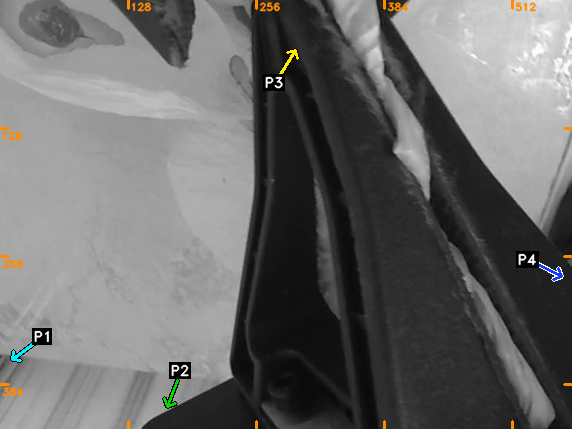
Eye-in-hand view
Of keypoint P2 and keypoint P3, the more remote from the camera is keypoint P2.
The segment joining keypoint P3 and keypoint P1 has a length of 0.89 m.
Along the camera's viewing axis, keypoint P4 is 0.06 m out.
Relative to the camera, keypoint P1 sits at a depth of 0.77 m.
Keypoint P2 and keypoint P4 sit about 0.74 m from each other.
